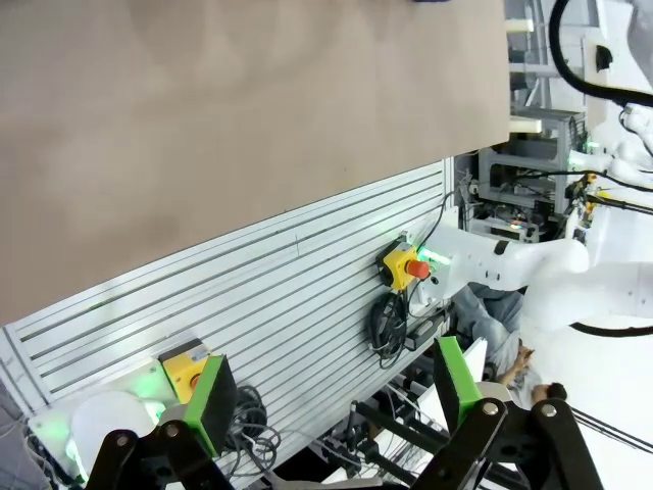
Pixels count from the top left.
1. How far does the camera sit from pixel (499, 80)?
around 0.752 m
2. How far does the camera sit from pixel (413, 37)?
around 0.516 m
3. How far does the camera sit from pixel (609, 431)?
around 1.918 m
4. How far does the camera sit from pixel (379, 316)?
around 0.823 m
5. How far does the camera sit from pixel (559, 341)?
around 2.428 m
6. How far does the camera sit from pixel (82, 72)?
around 0.247 m
